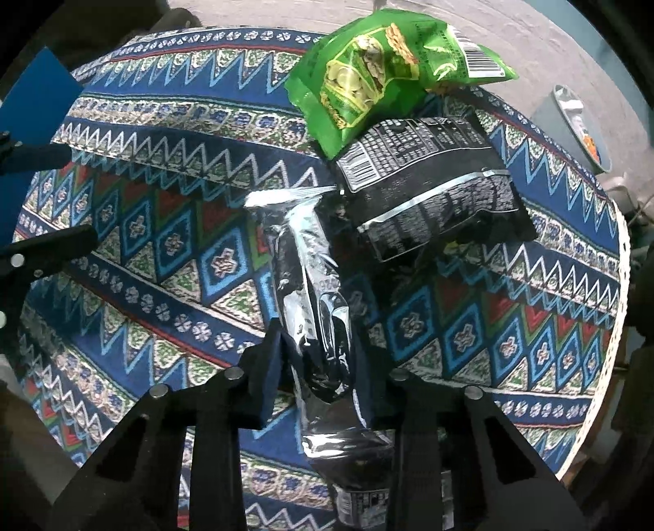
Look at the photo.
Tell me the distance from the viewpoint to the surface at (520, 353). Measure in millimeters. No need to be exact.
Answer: 118 mm
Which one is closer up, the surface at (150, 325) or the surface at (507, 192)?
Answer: the surface at (507, 192)
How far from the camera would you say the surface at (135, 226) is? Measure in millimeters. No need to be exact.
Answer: 135 mm
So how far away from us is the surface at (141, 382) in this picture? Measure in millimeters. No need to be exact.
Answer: 118 mm
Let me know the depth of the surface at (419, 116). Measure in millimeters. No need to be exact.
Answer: 130 mm
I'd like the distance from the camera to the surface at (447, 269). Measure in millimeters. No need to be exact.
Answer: 131 mm
